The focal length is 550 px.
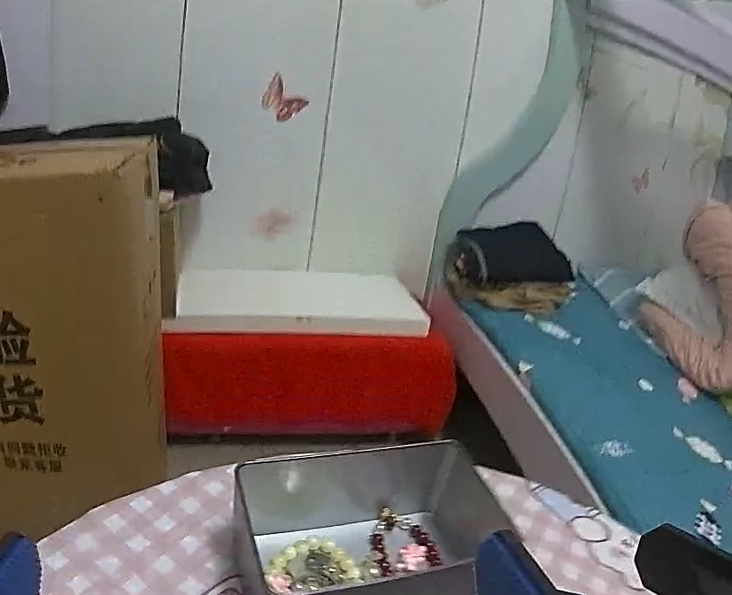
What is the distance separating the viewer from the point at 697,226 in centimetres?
144.2

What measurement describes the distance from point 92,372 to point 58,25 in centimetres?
99.1

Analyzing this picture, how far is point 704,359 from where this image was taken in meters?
1.298

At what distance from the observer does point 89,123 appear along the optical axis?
51.09 inches

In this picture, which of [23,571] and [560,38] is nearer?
[23,571]

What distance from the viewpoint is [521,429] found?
116.8 centimetres

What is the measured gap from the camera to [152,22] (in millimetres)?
1238

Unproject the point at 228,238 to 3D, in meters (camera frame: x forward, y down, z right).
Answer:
(1.546, -0.175, -0.390)

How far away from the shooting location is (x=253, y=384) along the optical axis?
1.322 meters

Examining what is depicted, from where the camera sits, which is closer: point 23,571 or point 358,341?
point 23,571

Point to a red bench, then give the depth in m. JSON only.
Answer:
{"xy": [303, 375], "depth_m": 1.351}

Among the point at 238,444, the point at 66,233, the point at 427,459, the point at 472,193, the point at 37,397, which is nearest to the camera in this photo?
the point at 427,459

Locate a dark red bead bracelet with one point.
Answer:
(401, 544)

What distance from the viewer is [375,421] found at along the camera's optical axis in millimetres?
1476

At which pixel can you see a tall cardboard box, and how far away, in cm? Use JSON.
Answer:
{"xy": [29, 331], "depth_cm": 75.6}

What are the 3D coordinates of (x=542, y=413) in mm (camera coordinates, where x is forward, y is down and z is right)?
(1106, 232, 380)

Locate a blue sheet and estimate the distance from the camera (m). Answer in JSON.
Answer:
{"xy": [701, 428], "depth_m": 1.121}

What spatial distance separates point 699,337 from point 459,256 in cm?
74.1

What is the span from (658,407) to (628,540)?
933 millimetres

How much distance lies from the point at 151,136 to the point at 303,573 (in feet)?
3.335

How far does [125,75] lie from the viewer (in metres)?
1.275

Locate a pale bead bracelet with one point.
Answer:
(316,560)
